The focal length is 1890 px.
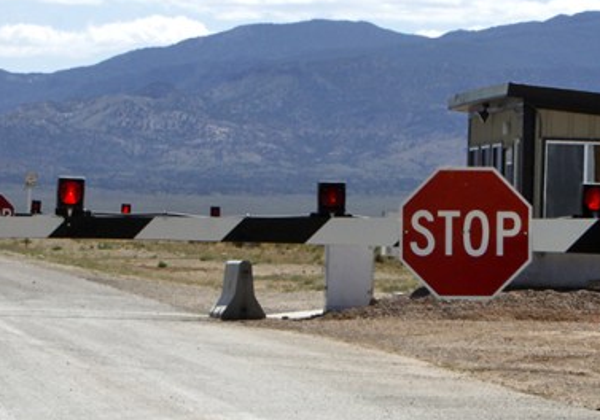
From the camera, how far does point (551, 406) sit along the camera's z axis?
14.5m

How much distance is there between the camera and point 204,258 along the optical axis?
2281 inches

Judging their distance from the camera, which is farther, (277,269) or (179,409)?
(277,269)

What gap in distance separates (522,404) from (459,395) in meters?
0.72

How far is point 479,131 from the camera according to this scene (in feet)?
121

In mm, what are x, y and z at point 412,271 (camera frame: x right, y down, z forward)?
(518, 281, 8706)

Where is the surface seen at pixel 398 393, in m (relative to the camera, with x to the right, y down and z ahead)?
(0.79, 1.47, 15.17)

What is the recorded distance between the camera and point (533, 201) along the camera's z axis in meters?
33.1

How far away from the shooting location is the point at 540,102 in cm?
3292

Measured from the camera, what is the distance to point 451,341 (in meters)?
20.7

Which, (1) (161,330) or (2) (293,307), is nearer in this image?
(1) (161,330)

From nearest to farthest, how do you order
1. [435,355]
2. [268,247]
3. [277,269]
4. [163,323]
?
[435,355]
[163,323]
[277,269]
[268,247]

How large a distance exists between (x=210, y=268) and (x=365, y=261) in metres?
25.0

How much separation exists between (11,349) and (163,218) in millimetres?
2175

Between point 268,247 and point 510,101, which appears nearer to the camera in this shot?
point 510,101

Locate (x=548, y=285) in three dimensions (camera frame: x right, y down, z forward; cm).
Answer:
(343, 105, 2634)

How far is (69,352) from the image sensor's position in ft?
59.8

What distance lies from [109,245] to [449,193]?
65.7 metres

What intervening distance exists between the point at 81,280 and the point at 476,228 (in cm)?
3032

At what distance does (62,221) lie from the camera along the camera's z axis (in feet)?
56.0

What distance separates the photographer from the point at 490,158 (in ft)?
117

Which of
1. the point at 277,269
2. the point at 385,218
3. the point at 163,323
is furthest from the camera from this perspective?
the point at 277,269

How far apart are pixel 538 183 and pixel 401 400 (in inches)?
730
